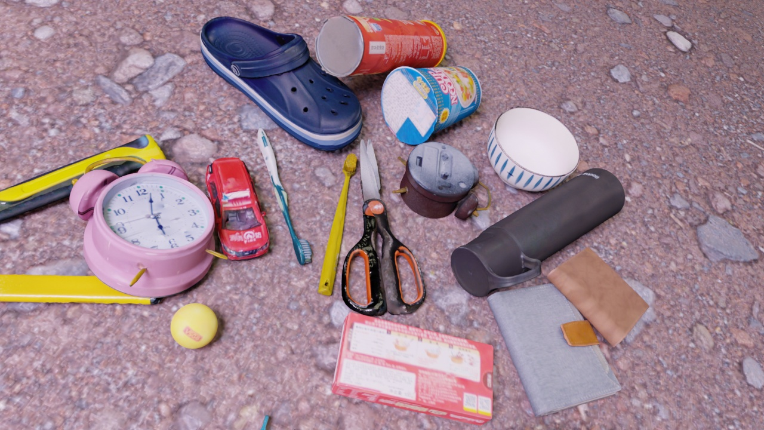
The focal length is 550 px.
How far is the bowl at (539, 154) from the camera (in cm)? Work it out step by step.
Opposite edges: (487, 149), (578, 149)
Physical size across the line of sight ≈ 11.9 cm
Size in pixels = 578 - 487 = 91 px
Distance from the camera = focal length · physical size / size in pixels = 550 · 11.9 / 91 = 71.9 cm
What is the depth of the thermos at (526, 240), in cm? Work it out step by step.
Opposite edges: (459, 283), (622, 186)
Physical size across the line of sight ≈ 22.0 cm
Size in pixels = √((622 - 459)² + (283 - 186)²) = 190 px
Distance from the camera = focal length · physical size / size in pixels = 550 · 22.0 / 190 = 63.7 cm
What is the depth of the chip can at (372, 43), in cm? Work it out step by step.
Opposite edges: (315, 49), (445, 36)
Physical size across the line of sight ≈ 16.9 cm
Size in pixels = √((445 - 315)² + (49 - 36)²) = 131 px
Distance from the camera = focal length · physical size / size in pixels = 550 · 16.9 / 131 = 71.0 cm
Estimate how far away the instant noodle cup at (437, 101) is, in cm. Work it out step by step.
Opposite edges: (380, 101), (480, 101)
Physical size across the line of sight ≈ 13.2 cm
Size in pixels = 480 - 380 = 100 px
Distance from the camera = focal length · physical size / size in pixels = 550 · 13.2 / 100 = 72.6 cm
